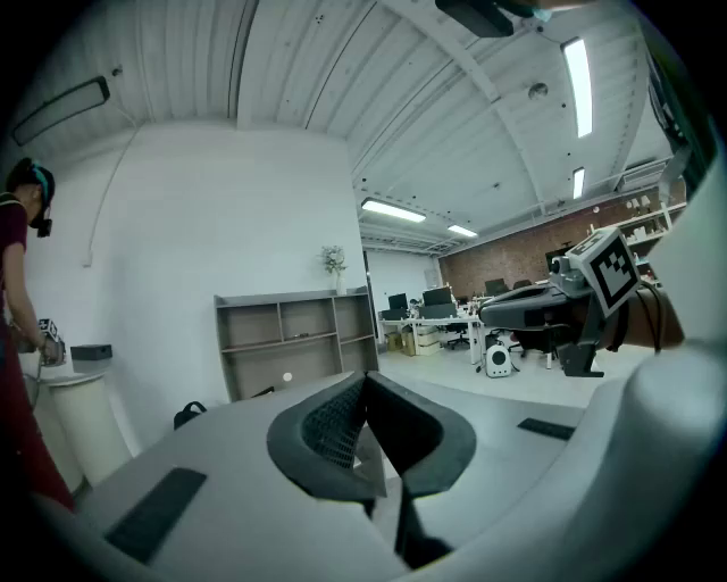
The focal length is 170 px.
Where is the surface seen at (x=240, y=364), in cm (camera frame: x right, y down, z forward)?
(-82.1, 49.2, 92.7)

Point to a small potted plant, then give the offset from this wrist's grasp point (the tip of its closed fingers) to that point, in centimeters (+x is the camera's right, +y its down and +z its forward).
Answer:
[334,263], offset (-22.5, -23.7, 106.8)

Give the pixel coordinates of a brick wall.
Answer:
[499, 263]

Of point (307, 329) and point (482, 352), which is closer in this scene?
point (307, 329)

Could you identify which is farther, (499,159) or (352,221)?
(499,159)

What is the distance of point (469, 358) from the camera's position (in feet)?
10.249

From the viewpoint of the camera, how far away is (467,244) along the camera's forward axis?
5800 mm

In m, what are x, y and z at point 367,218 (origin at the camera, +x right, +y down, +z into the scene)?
(0.044, -1.670, 3.878)

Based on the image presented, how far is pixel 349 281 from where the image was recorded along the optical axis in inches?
55.76

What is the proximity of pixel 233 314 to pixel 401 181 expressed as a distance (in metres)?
3.217

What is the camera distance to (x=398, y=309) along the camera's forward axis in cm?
474.1

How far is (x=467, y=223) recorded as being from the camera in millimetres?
4614

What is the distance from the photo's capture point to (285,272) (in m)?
1.171

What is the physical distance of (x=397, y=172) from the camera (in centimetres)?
256.3

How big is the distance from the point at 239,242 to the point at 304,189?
0.724 metres

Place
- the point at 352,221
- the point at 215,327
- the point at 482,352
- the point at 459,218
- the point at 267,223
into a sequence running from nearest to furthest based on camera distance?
the point at 215,327, the point at 267,223, the point at 352,221, the point at 482,352, the point at 459,218

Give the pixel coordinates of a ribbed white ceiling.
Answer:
(341, 69)

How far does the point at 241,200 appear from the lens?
1056mm

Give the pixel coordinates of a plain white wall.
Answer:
(205, 217)

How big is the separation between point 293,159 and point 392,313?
4.322 meters

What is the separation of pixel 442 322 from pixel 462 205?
290.6 cm
